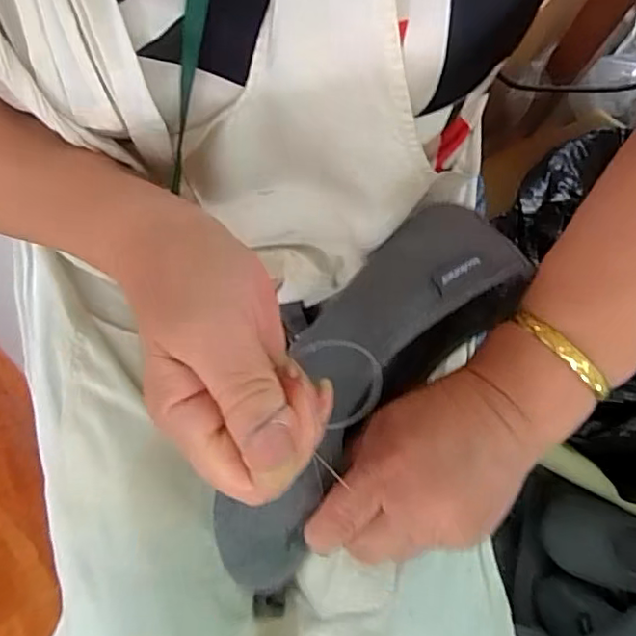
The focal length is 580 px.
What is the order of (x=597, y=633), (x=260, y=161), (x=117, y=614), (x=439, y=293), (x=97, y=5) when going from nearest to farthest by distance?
(x=97, y=5) → (x=260, y=161) → (x=439, y=293) → (x=117, y=614) → (x=597, y=633)

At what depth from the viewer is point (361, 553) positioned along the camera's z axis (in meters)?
0.278

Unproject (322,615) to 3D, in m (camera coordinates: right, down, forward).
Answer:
(0.003, 0.209, 0.407)

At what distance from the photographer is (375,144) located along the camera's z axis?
0.258 m

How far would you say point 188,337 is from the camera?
193mm

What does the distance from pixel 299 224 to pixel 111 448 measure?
196mm

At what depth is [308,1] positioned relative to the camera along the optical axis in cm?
19.5

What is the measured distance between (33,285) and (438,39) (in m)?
0.341

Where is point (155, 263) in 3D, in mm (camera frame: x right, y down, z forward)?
(-60, -20, 214)

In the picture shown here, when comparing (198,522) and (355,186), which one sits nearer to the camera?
(355,186)

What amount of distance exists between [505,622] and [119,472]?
11.11 inches

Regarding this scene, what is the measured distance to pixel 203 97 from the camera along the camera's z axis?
238 mm

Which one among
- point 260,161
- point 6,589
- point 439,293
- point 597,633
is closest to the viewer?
point 260,161

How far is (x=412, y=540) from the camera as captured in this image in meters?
0.270

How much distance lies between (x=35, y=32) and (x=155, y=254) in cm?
8.4

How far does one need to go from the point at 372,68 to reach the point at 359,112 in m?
0.023

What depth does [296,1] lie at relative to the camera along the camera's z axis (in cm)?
19.5

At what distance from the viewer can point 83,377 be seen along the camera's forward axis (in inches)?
15.39

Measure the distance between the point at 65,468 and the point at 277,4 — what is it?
12.62 inches

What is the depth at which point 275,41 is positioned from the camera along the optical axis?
0.212 meters

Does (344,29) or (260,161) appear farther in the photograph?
(260,161)

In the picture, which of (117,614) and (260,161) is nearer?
(260,161)

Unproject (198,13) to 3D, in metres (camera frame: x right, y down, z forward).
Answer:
(-0.041, -0.104, 0.198)
